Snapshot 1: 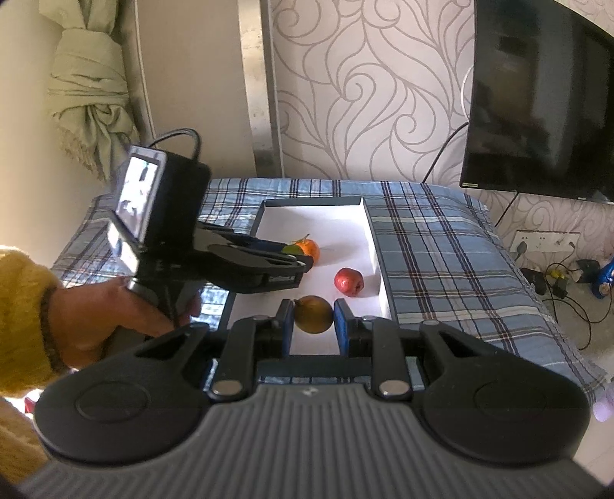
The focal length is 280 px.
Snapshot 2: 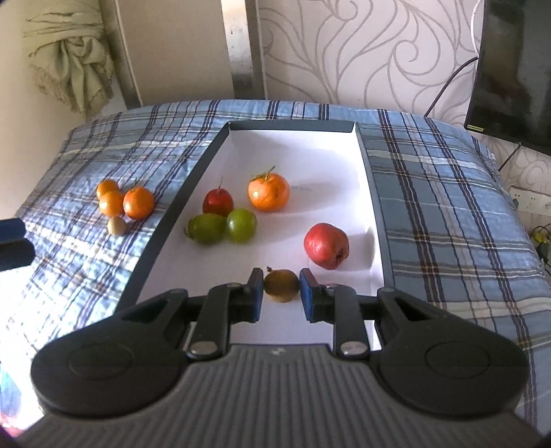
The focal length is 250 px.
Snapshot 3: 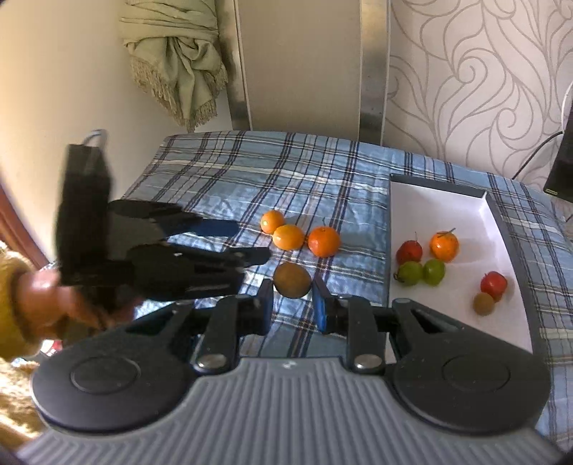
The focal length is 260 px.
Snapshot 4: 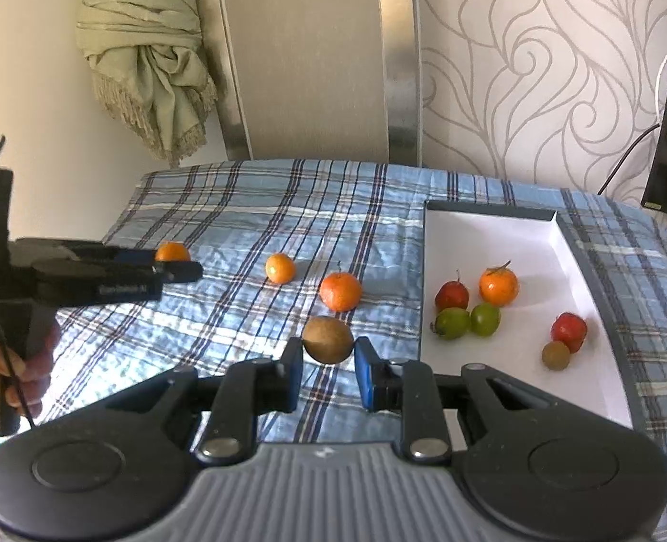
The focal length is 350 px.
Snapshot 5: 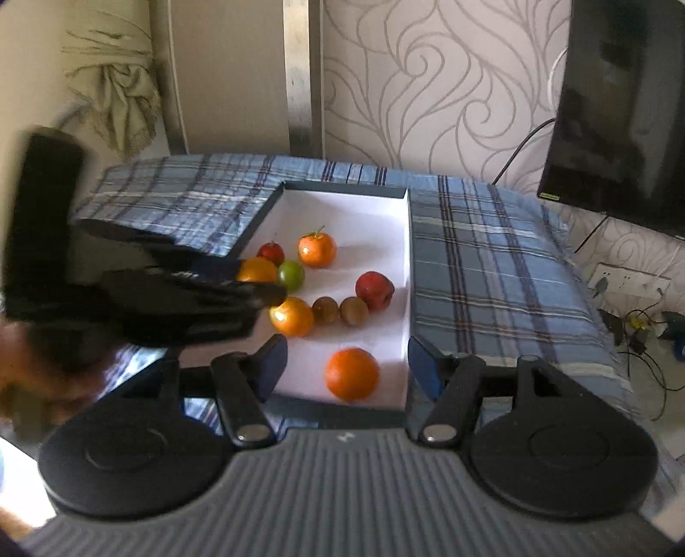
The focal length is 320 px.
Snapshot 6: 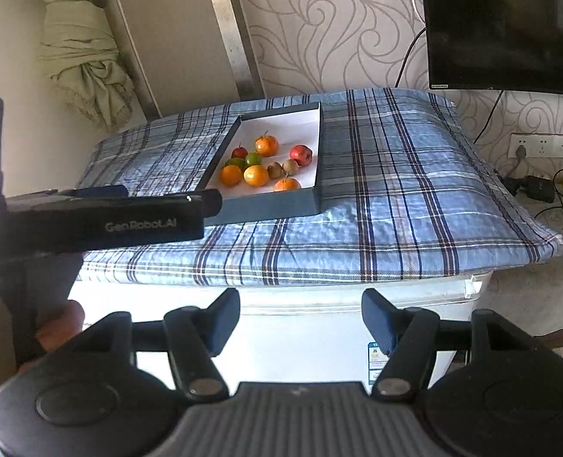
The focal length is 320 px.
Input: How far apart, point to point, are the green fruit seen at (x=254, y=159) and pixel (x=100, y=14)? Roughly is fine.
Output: 70 cm
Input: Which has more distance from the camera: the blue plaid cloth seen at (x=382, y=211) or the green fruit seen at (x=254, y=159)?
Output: The green fruit
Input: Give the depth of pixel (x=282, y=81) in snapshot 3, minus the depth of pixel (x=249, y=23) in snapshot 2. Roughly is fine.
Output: 16 cm
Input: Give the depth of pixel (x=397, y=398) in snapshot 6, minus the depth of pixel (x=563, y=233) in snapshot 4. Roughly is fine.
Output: -29 cm
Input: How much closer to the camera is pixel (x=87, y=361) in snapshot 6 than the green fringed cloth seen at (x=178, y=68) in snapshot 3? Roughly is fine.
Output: 44 cm
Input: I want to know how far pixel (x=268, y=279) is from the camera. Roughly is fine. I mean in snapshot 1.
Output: 20 cm
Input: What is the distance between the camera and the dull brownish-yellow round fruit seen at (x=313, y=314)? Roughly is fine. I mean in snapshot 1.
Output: 13 cm
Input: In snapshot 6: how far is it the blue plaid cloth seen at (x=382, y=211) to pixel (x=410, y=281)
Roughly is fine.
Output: 10 cm
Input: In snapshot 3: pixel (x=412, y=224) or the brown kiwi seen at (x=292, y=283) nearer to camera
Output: The brown kiwi seen at (x=292, y=283)
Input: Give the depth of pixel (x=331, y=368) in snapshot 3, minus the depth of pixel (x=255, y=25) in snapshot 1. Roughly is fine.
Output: -42 cm
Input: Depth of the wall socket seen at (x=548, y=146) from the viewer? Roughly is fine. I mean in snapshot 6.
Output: 73 cm
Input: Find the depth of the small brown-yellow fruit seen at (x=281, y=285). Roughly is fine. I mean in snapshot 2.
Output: 13 cm
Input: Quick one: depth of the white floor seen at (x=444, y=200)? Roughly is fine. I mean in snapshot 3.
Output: 36 cm
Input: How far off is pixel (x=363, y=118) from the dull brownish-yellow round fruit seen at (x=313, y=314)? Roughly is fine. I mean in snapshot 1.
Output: 61 cm
